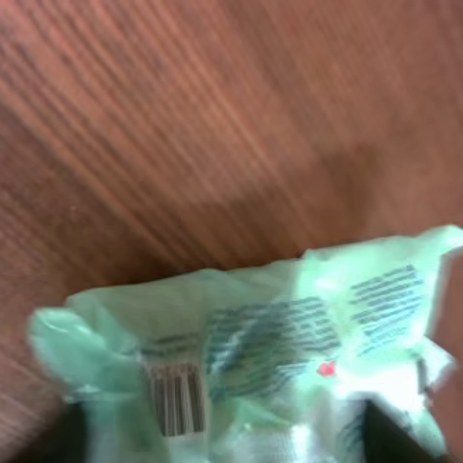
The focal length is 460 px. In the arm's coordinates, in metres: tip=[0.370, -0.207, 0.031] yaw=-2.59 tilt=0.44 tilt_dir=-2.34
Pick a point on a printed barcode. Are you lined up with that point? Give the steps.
Printed barcode: pixel (174, 379)
Going straight down, the gripper lands at: (213, 402)
Error right in the picture ≈ -0.007 m
Error up in the picture ≈ 0.006 m
Picture right, in the arm's axes = (cos(yaw), sin(yaw)) = (cos(-2.59), sin(-2.59)) = (-0.852, -0.524)
Picture up, in the arm's axes = (-sin(yaw), cos(yaw)) = (0.524, -0.852)
Move = error right * picture right + error up * picture up = -0.007 * (-0.852, -0.524) + 0.006 * (0.524, -0.852) = (0.009, -0.001) m
Target = tip + move = (0.370, -0.207) + (0.009, -0.001) = (0.379, -0.208) m
Length of the move = sqrt(0.009^2 + (-0.001)^2) = 0.009 m
Lined up (within 0.02 m)? 0.009 < 0.02, so yes
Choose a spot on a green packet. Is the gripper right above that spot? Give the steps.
Green packet: pixel (220, 366)
Going straight down, the gripper lands at: (213, 402)
Error right in the picture ≈ 0.004 m
Error up in the picture ≈ 0.006 m
Picture right, in the arm's axes = (cos(yaw), sin(yaw)) = (cos(-2.59), sin(-2.59)) = (-0.852, -0.524)
Picture up, in the arm's axes = (-sin(yaw), cos(yaw)) = (0.524, -0.852)
Move = error right * picture right + error up * picture up = 0.004 * (-0.852, -0.524) + 0.006 * (0.524, -0.852) = (0.000, -0.007) m
Target = tip + move = (0.370, -0.207) + (0.000, -0.007) = (0.370, -0.214) m
Length of the move = sqrt(0.000^2 + (-0.007)^2) = 0.007 m
Lined up (within 0.02 m)? 0.007 < 0.02, so yes
